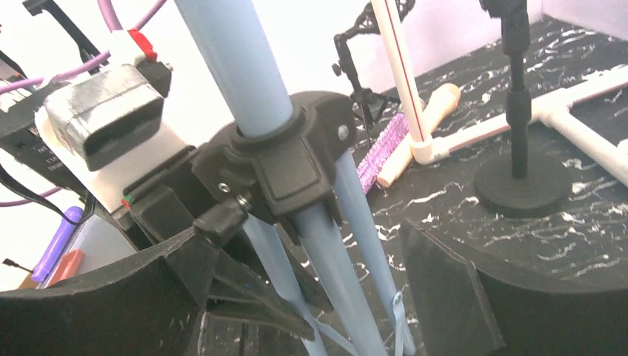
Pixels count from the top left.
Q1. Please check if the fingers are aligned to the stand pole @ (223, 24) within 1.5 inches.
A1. no

